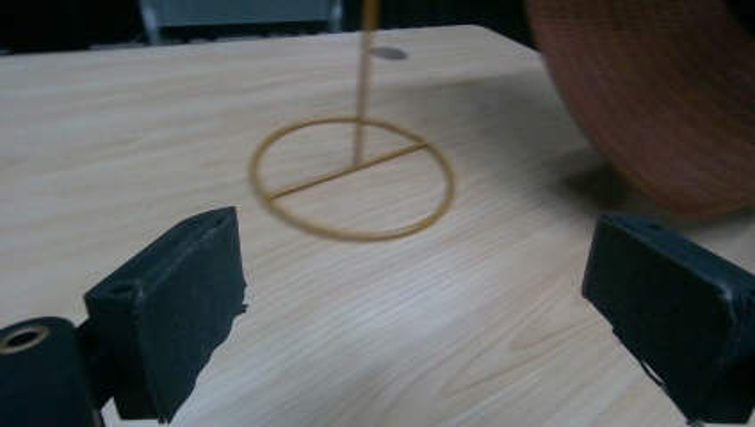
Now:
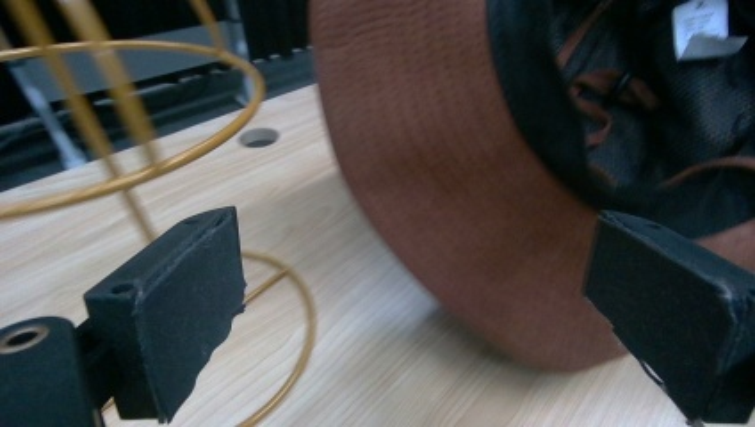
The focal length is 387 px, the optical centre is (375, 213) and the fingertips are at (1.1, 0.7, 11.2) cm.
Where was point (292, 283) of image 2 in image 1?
[431, 154]
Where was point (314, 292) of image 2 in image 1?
[452, 164]
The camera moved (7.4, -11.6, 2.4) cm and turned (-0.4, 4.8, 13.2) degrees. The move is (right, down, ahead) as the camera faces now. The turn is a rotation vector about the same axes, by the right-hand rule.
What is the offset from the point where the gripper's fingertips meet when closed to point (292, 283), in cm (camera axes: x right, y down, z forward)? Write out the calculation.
Match in image 1: (431, 154)
Lens distortion: small
Without the rotation = (431, 154) rotated by (0.4, -4.8, -13.2) degrees = (383, 144)
Disparity in y = 144 - 283 = -139 px
Pixels from centre = 144 - 213 = -69 px
Depth = (focal length · move down - pixels from centre · move ahead) / disparity = (387 · (-11.6) - (-69) · 2.4) / (-139) = (-4489.2 - (-165.6)) / (-139) = -4323.6 / (-139) = 31.1 cm
Right of the camera = (x - centre x) · depth / focal length = (292 - 375) · 31.1 / 387 = -6.7 cm
Down from the camera = (y - centre y) · depth / focal length = (283 - 213) · 31.1 / 387 = 5.6 cm
From the fingertips = (right, down, depth) - fingertips = (-6.7, 5.6, 31.1) - (1.1, 0.7, 11.2) = (-7.8, 4.9, 19.9) cm
Is that point where the fingertips would close? no
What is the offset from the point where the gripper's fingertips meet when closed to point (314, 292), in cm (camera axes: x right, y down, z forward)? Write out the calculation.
Match in image 1: (452, 164)
Lens distortion: small
Without the rotation = (452, 164) rotated by (0.4, -4.8, -13.2) degrees = (406, 149)
Disparity in y = 149 - 292 = -143 px
Pixels from centre = 149 - 213 = -64 px
Depth = (focal length · move down - pixels from centre · move ahead) / disparity = (387 · (-11.6) - (-64) · 2.4) / (-143) = (-4489.2 - (-153.6)) / (-143) = -4335.6 / (-143) = 30.3 cm
Right of the camera = (x - centre x) · depth / focal length = (314 - 375) · 30.3 / 387 = -4.8 cm
Down from the camera = (y - centre y) · depth / focal length = (292 - 213) · 30.3 / 387 = 6.2 cm
From the fingertips = (right, down, depth) - fingertips = (-4.8, 6.2, 30.3) - (1.1, 0.7, 11.2) = (-5.9, 5.5, 19.1) cm
Is that point where the fingertips would close? no
